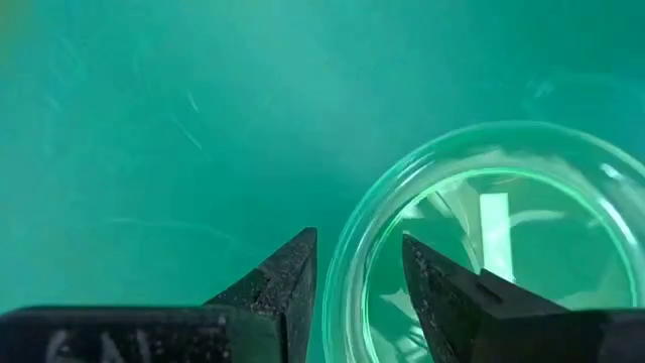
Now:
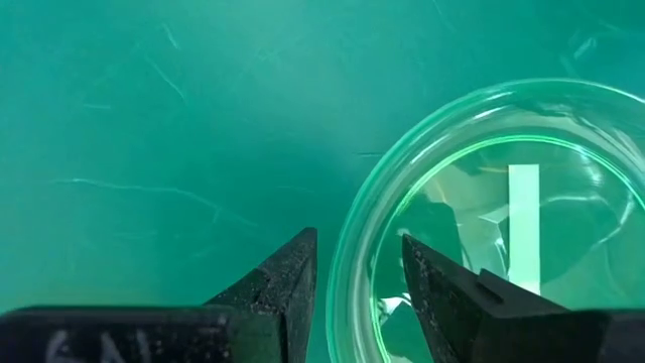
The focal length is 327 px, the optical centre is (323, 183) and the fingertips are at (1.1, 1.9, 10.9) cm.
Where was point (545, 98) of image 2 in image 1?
[510, 138]
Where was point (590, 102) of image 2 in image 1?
[549, 140]
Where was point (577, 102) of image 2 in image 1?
[538, 141]
